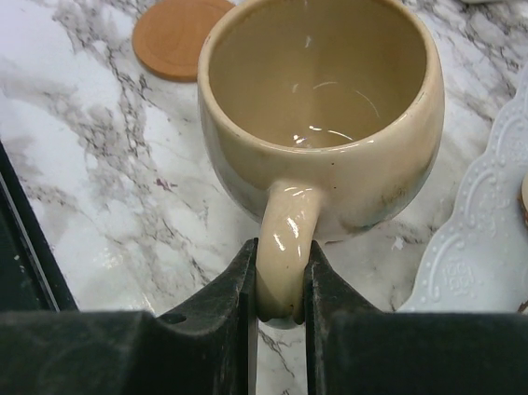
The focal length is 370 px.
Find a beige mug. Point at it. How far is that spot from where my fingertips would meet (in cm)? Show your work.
Where the fingertips would meet: pixel (287, 250), depth ≈ 14.9 cm
Beige mug: pixel (322, 82), depth ≈ 17.5 cm
Forward = object depth − fingertip depth = 17.5 − 14.9 = 2.6 cm
Right of the fingertips ≈ 1.6 cm
Down from the fingertips ≈ -7.7 cm
Straight-line distance = √(forward² + right² + down²) = √(2.6² + 1.6² + (-7.7)²) = 8.3 cm
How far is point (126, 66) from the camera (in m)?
0.274
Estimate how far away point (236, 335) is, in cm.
7.9
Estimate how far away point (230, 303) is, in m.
0.086
